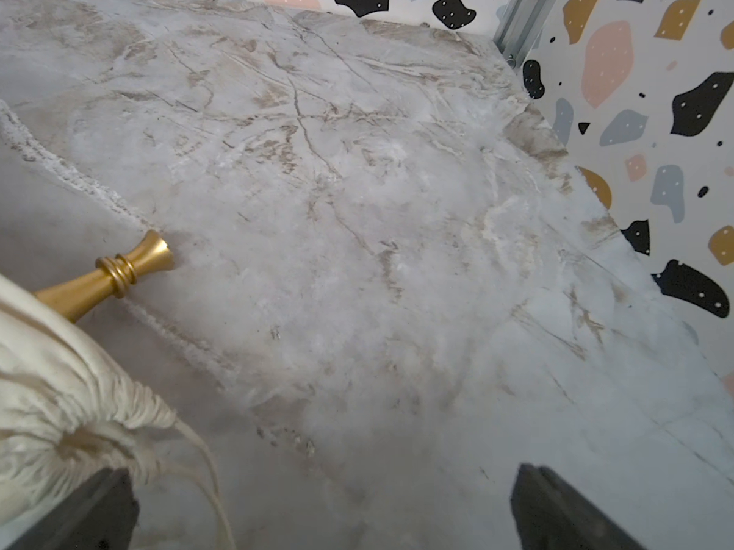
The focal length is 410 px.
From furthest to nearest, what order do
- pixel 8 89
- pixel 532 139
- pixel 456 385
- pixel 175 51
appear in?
pixel 532 139, pixel 175 51, pixel 8 89, pixel 456 385

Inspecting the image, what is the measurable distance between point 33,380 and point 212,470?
0.060 m

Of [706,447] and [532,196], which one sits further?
[532,196]

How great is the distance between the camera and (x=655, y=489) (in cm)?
19.0

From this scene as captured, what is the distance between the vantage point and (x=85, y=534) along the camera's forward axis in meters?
0.078

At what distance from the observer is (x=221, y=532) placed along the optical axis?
0.440 ft

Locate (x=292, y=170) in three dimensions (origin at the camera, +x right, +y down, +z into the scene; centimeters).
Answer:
(-4.6, -5.9, 24.0)

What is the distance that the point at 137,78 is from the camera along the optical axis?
250 mm

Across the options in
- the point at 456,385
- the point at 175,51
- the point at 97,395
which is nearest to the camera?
the point at 97,395

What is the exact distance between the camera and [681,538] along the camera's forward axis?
0.181m

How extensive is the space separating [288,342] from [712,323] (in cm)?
29.4

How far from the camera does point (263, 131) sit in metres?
0.253

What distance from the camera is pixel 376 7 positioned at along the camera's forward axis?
0.420 metres

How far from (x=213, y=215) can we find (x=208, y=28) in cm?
18.9

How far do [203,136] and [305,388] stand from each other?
0.513 feet

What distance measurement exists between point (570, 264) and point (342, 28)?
268 mm

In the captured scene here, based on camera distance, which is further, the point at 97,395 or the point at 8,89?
the point at 8,89

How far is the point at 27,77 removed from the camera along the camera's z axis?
0.224 m

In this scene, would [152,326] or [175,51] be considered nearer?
[152,326]

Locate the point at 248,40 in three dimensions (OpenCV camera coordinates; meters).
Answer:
(-0.095, -0.174, 0.310)

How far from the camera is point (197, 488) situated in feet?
0.459

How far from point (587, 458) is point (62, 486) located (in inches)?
7.64

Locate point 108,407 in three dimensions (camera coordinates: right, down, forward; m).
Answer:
(-0.073, 0.034, 0.110)
